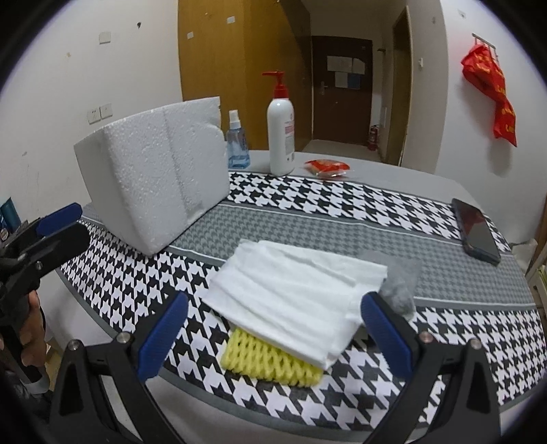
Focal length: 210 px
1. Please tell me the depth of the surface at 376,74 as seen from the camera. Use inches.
96.1 inches
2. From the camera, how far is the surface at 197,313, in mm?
167 millimeters
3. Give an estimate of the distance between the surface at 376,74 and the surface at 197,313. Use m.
3.960 meters
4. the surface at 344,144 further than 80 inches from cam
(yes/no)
yes
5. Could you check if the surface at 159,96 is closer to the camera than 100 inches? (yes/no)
yes
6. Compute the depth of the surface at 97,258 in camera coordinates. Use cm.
22.4 centimeters
